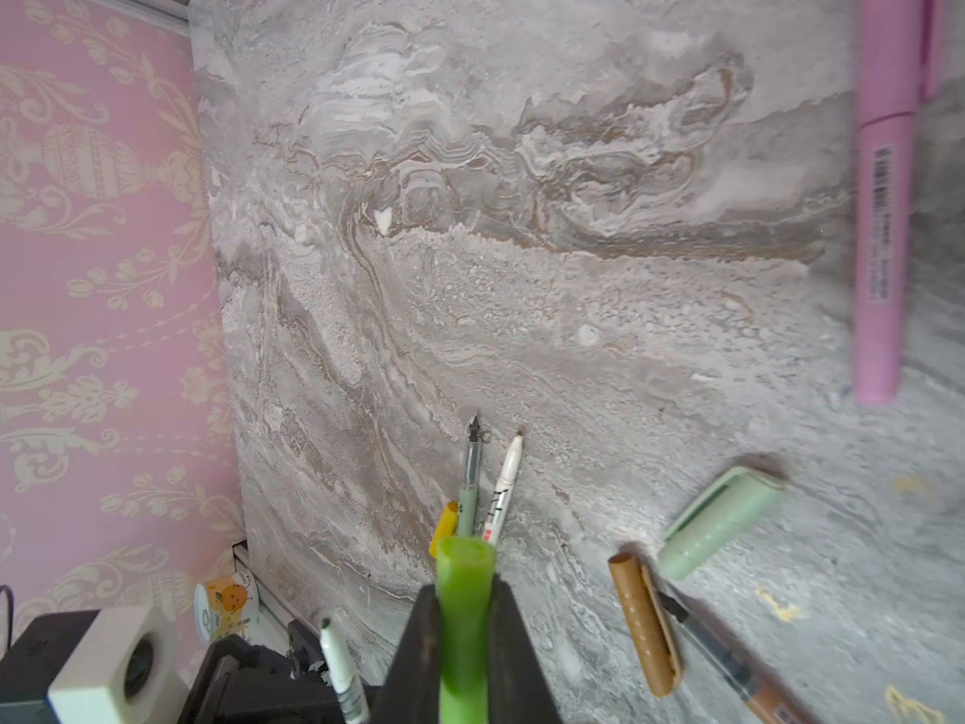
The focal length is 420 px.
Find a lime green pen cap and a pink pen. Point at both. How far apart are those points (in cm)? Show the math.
Lime green pen cap: at (743, 491), depth ≈ 16.0 cm
Pink pen: at (902, 66), depth ≈ 12.1 cm
Gap in the image plane ≈ 12.7 cm
Depth gap = 16.0 - 12.1 = 3.9 cm
Straight-line distance = √(gap in the image plane² + depth gap²) = √(12.7² + 3.9²) = 13.3 cm
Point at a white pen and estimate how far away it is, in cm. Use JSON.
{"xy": [501, 499], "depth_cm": 24.6}
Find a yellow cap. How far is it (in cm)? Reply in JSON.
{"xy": [446, 520], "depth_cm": 28.0}
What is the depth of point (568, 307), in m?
0.21
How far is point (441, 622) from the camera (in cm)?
8.5
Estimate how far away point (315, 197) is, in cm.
36.8
